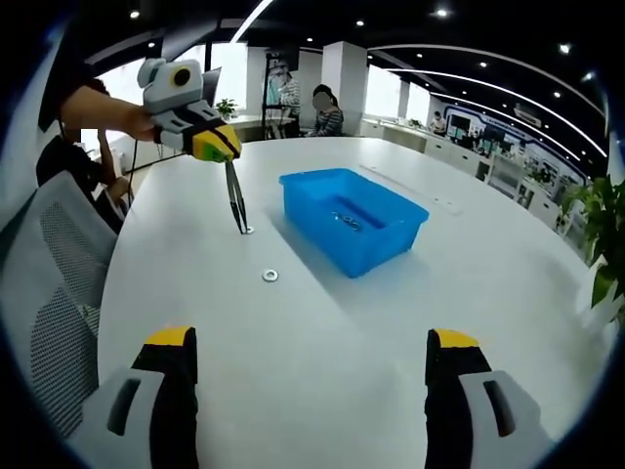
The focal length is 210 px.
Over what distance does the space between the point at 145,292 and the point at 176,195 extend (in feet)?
0.820

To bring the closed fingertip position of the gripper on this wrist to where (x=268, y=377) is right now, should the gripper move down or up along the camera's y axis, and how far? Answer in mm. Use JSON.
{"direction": "down", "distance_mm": 34}

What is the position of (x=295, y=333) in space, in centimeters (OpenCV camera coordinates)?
(-1.4, 7.4, 14.9)

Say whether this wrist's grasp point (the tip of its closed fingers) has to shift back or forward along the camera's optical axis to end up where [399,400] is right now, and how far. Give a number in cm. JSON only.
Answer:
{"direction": "back", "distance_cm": 2.3}

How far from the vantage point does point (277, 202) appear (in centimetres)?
32.3

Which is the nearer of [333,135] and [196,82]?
[196,82]

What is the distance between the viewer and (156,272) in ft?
0.598

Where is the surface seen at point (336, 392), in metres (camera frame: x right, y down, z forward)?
(0.016, 0.104, 0.111)

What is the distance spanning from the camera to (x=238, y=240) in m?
0.239

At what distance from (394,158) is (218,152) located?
0.660 m

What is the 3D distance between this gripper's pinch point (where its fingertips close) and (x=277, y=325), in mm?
43

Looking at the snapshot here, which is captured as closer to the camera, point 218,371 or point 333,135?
point 218,371

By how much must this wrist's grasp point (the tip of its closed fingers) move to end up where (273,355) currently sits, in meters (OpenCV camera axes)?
(-0.033, 0.024, 0.007)

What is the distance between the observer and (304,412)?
0.098 metres

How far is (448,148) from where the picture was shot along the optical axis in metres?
1.937

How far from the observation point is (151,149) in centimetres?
290.8

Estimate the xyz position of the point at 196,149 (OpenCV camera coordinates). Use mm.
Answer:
(-118, -91, 171)

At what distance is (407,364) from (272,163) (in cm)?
50.8

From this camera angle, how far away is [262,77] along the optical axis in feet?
10.830

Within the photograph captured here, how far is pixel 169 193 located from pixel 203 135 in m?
0.261

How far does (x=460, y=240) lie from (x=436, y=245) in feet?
0.208

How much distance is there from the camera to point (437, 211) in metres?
0.345

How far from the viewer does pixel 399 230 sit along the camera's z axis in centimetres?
19.2

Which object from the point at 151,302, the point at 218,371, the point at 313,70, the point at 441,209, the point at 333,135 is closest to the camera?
the point at 218,371

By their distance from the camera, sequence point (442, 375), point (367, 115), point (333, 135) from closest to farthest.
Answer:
point (442, 375)
point (333, 135)
point (367, 115)

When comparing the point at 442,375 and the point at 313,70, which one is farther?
the point at 313,70

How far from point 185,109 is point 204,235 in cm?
16.9
